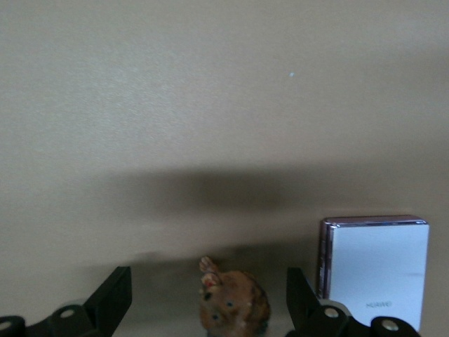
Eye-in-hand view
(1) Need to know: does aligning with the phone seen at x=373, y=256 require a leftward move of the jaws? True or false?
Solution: false
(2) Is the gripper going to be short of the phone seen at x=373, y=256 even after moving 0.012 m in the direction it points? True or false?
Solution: true
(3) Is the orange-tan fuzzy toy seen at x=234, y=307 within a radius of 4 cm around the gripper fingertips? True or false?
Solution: true
